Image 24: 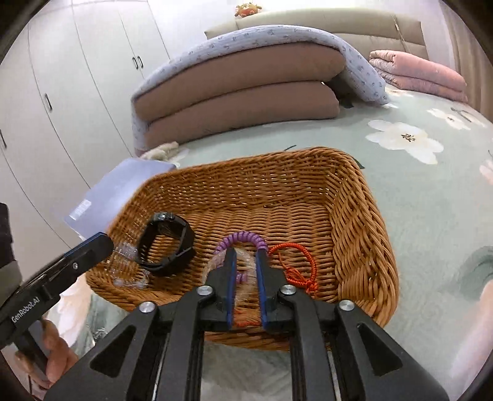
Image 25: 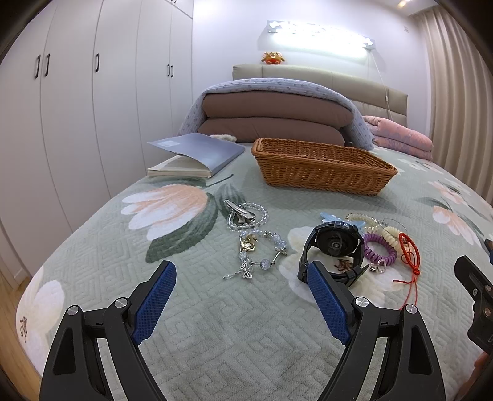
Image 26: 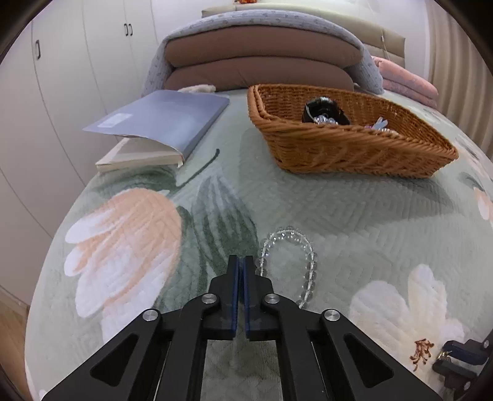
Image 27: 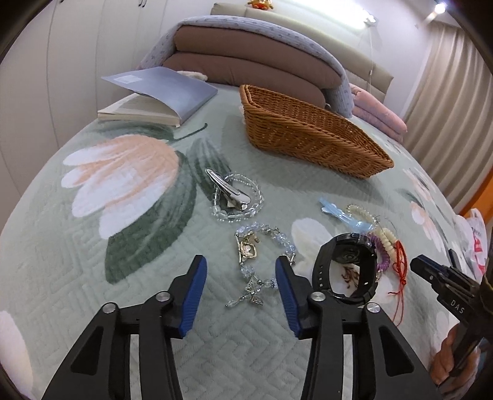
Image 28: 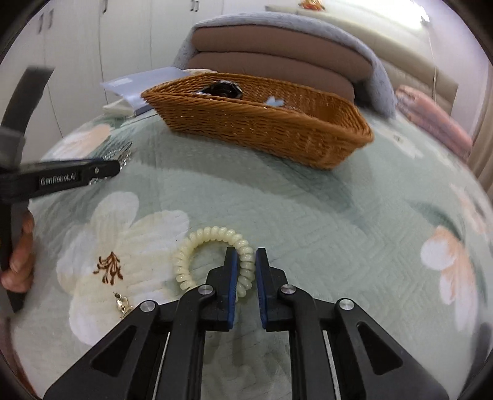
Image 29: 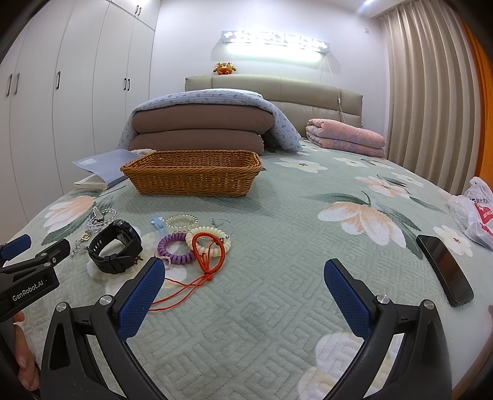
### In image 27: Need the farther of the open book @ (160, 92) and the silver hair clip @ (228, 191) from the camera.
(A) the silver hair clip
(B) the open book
(B) the open book

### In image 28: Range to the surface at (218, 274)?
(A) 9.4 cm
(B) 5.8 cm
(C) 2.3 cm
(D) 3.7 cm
(A) 9.4 cm

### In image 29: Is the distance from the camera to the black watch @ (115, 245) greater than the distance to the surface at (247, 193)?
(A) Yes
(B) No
(B) No

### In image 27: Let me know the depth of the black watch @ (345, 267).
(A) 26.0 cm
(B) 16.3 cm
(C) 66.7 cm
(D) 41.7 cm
(B) 16.3 cm

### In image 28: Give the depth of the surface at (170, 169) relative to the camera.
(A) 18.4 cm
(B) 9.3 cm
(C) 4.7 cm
(A) 18.4 cm

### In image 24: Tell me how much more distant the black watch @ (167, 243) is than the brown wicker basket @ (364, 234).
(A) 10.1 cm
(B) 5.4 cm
(A) 10.1 cm

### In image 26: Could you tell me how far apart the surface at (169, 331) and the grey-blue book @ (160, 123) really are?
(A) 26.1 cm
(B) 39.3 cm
(A) 26.1 cm

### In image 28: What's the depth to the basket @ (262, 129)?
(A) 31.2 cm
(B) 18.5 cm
(B) 18.5 cm

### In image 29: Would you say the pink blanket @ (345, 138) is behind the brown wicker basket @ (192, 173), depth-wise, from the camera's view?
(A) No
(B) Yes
(B) Yes

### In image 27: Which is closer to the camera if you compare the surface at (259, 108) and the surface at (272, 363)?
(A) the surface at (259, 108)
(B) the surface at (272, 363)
(B) the surface at (272, 363)

